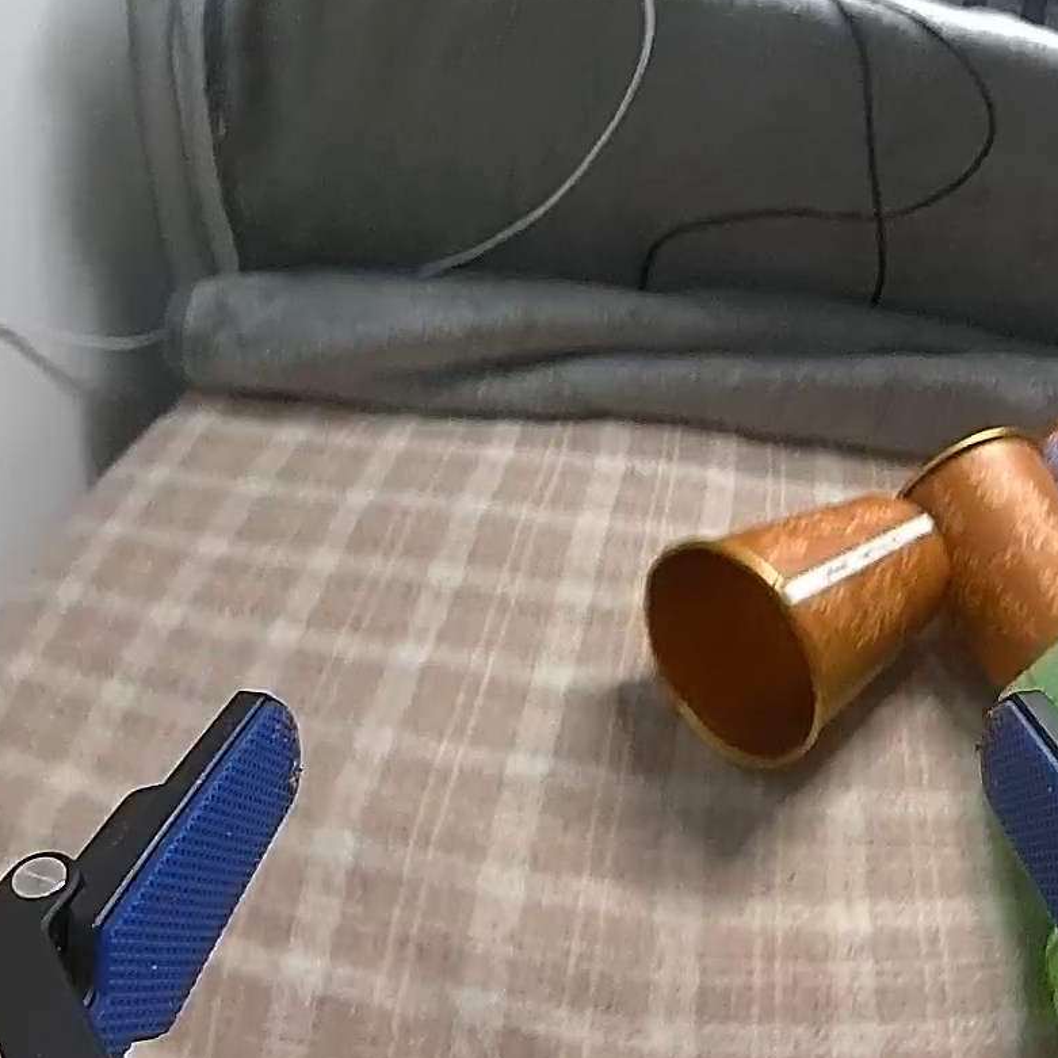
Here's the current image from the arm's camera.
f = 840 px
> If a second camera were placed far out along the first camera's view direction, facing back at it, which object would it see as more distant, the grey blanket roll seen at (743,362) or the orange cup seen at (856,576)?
the orange cup
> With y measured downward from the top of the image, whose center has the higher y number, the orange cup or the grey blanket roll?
the orange cup
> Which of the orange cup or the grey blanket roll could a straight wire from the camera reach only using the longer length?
the grey blanket roll
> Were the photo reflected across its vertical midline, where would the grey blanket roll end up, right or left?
left
